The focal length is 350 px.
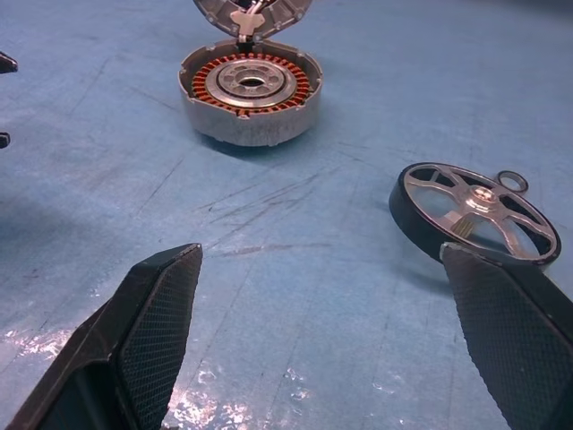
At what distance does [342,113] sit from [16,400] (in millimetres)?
268

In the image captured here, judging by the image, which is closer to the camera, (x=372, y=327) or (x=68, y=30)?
(x=372, y=327)

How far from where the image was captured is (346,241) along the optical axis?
8.18 inches

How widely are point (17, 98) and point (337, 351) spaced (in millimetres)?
301

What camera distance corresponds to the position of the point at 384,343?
17.1 centimetres

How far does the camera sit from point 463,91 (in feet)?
1.072

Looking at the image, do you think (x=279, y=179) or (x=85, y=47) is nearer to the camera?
(x=279, y=179)

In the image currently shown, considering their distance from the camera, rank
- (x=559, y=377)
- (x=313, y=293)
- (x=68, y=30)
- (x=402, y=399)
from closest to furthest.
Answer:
(x=559, y=377)
(x=402, y=399)
(x=313, y=293)
(x=68, y=30)

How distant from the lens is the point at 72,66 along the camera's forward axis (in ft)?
1.010

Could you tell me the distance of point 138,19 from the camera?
0.369 meters

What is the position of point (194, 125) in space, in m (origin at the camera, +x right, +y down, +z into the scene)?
(-0.061, -0.062, 0.244)

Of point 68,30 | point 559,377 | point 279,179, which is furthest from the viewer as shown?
point 68,30

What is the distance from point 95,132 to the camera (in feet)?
0.837

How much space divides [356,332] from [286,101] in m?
0.155

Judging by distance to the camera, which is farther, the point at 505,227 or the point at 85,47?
the point at 85,47

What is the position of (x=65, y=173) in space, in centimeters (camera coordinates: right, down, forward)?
(-14.1, -2.7, 22.6)

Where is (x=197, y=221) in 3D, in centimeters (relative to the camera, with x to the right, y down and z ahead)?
(-5.0, 0.4, 20.8)

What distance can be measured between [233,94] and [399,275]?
6.19 inches

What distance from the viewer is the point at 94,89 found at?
29.1 cm

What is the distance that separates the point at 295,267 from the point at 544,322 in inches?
5.42

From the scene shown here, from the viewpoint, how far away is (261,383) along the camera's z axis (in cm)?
15.6

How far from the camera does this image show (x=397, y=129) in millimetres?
283

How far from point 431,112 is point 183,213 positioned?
22.7 centimetres
